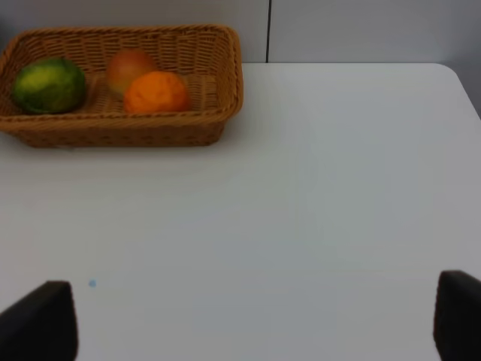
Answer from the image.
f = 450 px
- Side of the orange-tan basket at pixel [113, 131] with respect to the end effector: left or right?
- Left
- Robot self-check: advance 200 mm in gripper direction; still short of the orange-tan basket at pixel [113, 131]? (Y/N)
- Y
